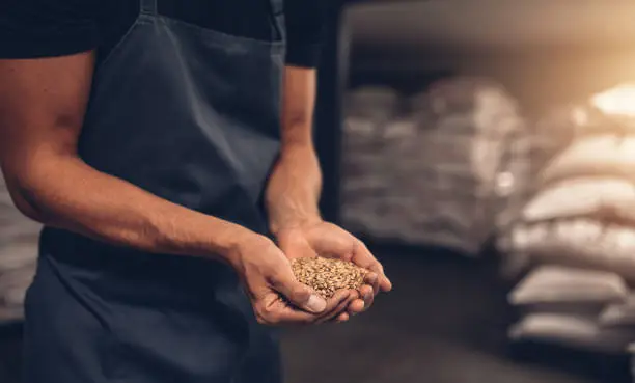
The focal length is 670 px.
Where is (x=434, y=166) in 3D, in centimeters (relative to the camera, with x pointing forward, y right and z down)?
(312, 55, -12)

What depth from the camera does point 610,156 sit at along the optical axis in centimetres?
225

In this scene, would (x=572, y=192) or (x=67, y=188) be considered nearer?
(x=67, y=188)

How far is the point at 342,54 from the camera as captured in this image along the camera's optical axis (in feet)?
9.02

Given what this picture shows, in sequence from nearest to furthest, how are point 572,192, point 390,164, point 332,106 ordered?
point 572,192 < point 332,106 < point 390,164

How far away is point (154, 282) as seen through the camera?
849 mm

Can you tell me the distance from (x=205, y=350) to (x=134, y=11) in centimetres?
43

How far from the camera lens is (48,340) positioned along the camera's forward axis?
83cm

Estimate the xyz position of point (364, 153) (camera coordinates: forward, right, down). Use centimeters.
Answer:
(335, 24, -19)

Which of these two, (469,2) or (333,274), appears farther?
(469,2)

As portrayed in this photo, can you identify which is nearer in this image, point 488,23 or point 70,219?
point 70,219

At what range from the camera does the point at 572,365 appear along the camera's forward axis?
2.08 metres

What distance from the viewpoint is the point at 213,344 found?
34.4 inches

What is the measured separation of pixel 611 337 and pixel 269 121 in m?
1.52

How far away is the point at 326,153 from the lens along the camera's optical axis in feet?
8.75

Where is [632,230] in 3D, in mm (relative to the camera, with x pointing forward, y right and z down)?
(2088, 987, 124)

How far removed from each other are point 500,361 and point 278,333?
52.1 inches

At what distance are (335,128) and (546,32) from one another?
0.96m

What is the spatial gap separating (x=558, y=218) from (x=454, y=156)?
888 millimetres

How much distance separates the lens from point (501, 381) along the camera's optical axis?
2.00 m

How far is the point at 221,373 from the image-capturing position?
0.88m

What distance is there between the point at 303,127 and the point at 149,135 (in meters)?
0.32

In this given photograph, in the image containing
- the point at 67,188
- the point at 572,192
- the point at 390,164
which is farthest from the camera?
the point at 390,164
